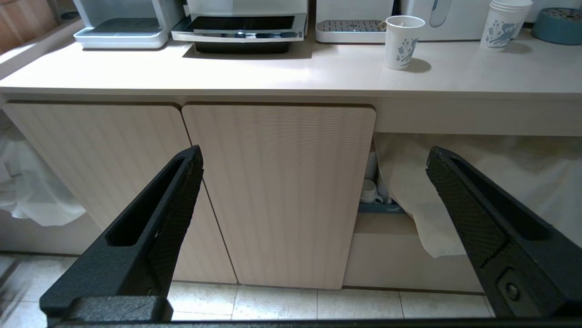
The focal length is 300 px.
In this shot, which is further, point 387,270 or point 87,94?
point 387,270

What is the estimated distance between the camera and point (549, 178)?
83.0cm

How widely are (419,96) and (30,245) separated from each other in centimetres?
166.9

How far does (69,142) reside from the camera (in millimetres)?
715

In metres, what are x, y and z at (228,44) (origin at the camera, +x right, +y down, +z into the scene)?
(-0.149, -0.286, 0.702)

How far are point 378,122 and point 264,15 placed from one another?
1.264 ft

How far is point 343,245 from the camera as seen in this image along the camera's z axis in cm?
93.5

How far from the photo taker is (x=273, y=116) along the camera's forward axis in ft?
2.04

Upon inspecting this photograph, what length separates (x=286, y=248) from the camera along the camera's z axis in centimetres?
97.5

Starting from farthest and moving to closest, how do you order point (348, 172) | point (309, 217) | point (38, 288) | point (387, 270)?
point (38, 288), point (387, 270), point (309, 217), point (348, 172)

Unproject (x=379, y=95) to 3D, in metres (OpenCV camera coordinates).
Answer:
(0.172, -0.137, 0.582)

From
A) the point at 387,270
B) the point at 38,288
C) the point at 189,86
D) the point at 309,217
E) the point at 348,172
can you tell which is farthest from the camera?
the point at 38,288

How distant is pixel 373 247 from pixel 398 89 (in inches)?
22.29

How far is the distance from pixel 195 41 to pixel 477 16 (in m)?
0.66

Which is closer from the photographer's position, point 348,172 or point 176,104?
point 176,104

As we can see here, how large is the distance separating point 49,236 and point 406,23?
1.51 metres

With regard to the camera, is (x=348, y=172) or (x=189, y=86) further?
(x=348, y=172)

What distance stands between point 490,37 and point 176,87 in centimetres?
70.5

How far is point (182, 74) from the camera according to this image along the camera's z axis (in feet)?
2.12

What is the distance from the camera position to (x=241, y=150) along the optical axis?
0.69 meters

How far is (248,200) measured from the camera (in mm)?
815

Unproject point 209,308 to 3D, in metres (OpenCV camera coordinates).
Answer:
(-0.323, 0.561, 1.159)

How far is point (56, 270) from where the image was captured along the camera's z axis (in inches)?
51.23
